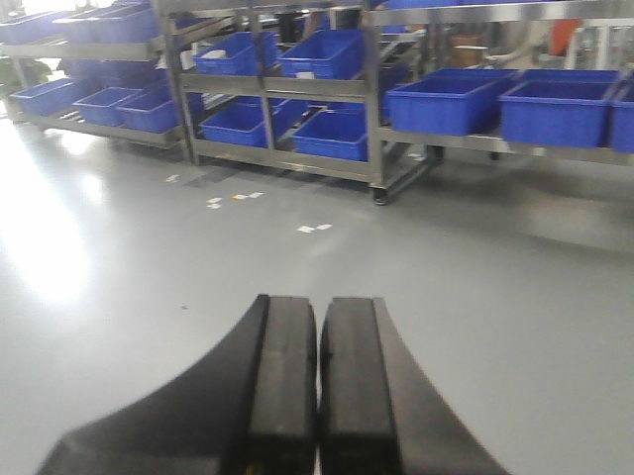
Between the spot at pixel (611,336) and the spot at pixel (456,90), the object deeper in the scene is the spot at pixel (456,90).
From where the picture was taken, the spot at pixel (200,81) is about 2.89 m away.
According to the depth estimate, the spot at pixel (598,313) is 1.54 m from the camera.
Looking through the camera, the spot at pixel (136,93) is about 3.51 m away.
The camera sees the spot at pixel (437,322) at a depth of 1.57 m.
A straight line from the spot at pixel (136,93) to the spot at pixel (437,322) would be 2.80 m long.
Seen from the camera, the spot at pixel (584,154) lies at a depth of 1.78 m.
